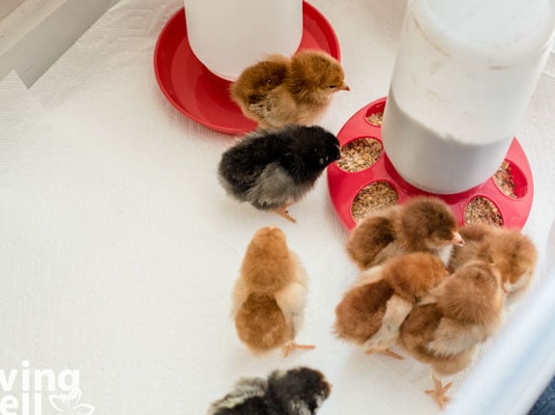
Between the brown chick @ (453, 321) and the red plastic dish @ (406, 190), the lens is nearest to the brown chick.
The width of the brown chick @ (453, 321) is 2.0 inches.
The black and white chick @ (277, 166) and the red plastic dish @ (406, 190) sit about 4.5 inches from each other.
